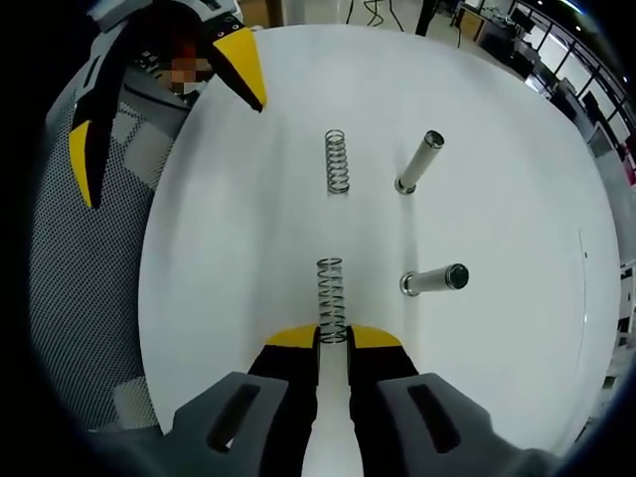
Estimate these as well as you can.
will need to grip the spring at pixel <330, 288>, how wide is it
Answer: 1.6 cm.
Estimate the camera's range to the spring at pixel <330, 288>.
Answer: 13.0 cm.
